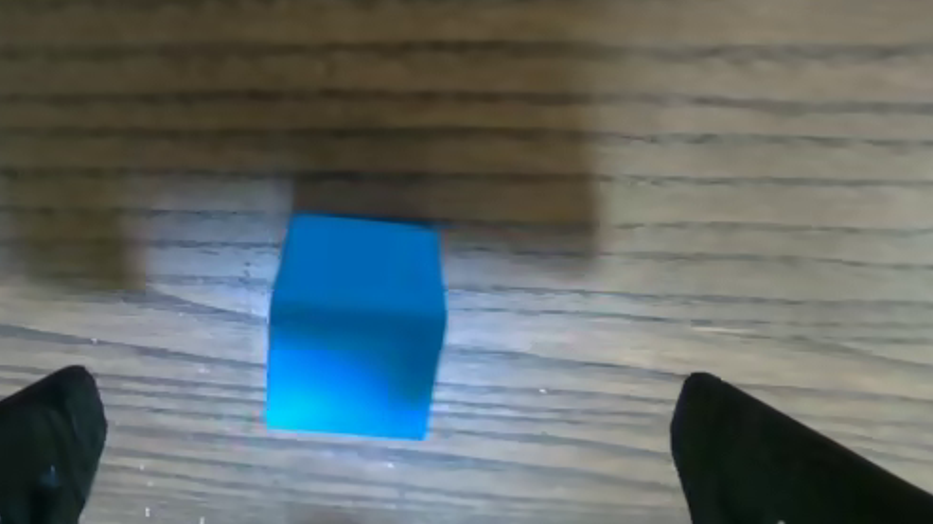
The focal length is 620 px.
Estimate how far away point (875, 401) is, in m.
0.134
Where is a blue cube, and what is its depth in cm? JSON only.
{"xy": [360, 299], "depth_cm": 9.2}
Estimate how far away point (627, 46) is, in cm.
10.0
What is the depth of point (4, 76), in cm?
10.1
